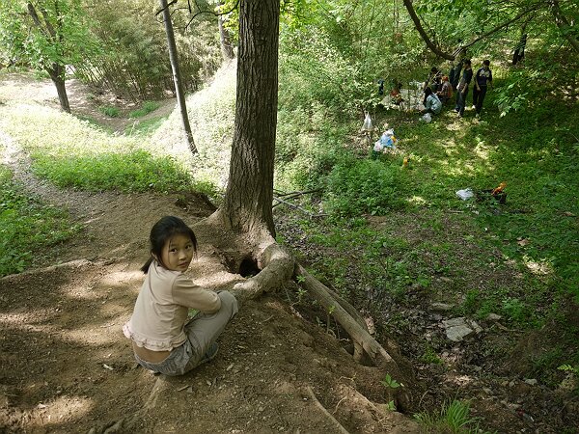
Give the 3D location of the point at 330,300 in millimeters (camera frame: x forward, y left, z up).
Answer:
(4406, -478, -973)

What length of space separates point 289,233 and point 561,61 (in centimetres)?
915

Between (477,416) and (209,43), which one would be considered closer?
(477,416)

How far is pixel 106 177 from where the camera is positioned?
8148 mm

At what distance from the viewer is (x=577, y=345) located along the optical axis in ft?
14.5

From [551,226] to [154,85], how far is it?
89.6 ft

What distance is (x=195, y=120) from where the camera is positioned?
15.2 m

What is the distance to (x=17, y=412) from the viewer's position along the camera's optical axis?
2.61 meters

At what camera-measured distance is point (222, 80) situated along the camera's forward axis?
16.9m

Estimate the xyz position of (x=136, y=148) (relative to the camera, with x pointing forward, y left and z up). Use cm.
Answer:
(1172, 474, 214)

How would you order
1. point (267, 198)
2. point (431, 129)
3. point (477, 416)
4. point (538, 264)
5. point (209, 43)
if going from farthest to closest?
point (209, 43), point (431, 129), point (538, 264), point (267, 198), point (477, 416)

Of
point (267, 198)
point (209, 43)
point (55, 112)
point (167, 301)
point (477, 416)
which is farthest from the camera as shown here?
point (209, 43)

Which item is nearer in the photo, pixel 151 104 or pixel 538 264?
pixel 538 264

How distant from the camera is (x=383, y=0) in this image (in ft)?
36.3

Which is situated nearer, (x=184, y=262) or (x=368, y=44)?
(x=184, y=262)

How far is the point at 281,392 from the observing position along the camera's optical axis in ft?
9.27

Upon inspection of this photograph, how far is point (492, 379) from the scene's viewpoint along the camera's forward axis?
4.68 metres

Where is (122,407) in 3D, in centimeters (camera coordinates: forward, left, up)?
(279, 123, -140)

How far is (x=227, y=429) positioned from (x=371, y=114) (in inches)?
509

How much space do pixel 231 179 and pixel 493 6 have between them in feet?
18.0

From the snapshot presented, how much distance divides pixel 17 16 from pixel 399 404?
71.0 feet

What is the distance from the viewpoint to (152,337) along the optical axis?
267cm

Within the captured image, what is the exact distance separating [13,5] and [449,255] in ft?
59.9
